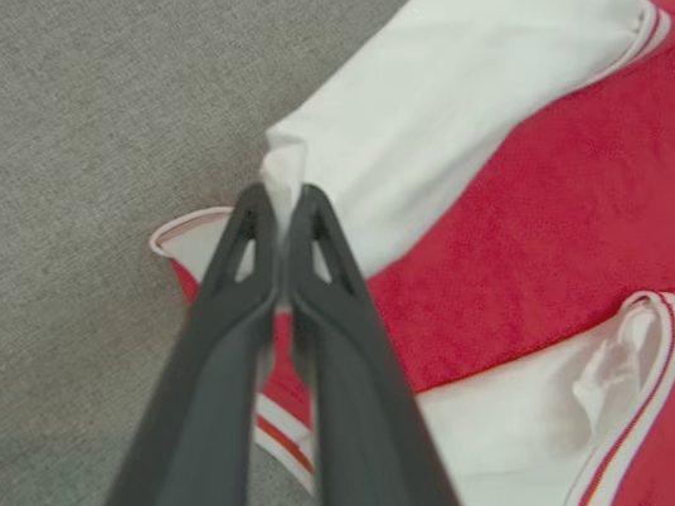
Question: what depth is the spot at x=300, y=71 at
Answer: It's about 234 mm away.

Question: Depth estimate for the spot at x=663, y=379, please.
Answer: Roughly 249 mm.

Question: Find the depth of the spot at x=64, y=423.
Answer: Its depth is about 201 mm.

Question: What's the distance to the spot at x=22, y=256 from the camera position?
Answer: I'd estimate 201 mm.

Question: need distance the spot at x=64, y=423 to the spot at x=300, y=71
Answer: My estimate is 151 mm.

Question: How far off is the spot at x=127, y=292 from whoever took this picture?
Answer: Maybe 209 mm.

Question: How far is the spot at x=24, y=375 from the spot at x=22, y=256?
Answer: ~40 mm

